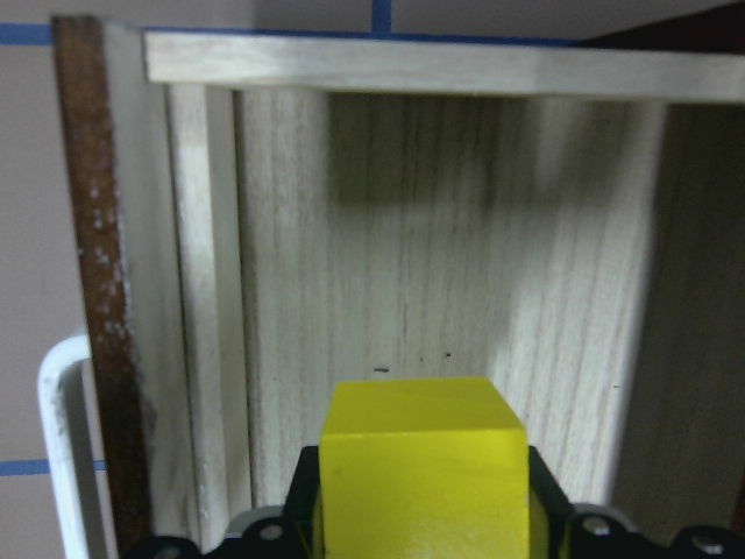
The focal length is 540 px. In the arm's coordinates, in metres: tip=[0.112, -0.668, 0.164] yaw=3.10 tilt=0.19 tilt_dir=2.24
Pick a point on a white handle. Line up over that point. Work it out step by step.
White handle: at (51, 441)
Spot straight below the gripper: (417, 475)
Gap right in the image: about -0.107 m
Gap up in the image: about 0.013 m
Image right, in the arm's axes = (cos(yaw), sin(yaw)) = (cos(3.10), sin(3.10)) = (-0.999, 0.042)
Image up, in the arm's axes = (-sin(yaw), cos(yaw)) = (-0.042, -0.999)
Move = gap right * image right + gap up * image up = -0.107 * (-0.999, 0.042) + 0.013 * (-0.042, -0.999) = (0.106, -0.017) m
New position = tip + move = (0.112, -0.668) + (0.106, -0.017) = (0.218, -0.685) m
Length of the move = sqrt(0.106^2 + (-0.017)^2) = 0.107 m
Already lined up (within 0.02 m)? 0.107 >= 0.02, so no
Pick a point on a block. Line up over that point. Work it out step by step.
Block: at (421, 466)
Spot straight below the gripper: (417, 475)
Gap right in the image: about -0.004 m
Gap up in the image: about 0.018 m
Image right, in the arm's axes = (cos(yaw), sin(yaw)) = (cos(3.10), sin(3.10)) = (-0.999, 0.042)
Image up, in the arm's axes = (-sin(yaw), cos(yaw)) = (-0.042, -0.999)
Move = gap right * image right + gap up * image up = -0.004 * (-0.999, 0.042) + 0.018 * (-0.042, -0.999) = (0.003, -0.018) m
New position = tip + move = (0.112, -0.668) + (0.003, -0.018) = (0.115, -0.686) m
Length of the move = sqrt(0.003^2 + (-0.018)^2) = 0.018 m
Already lined up (within 0.02 m)? 0.018 < 0.02, so yes
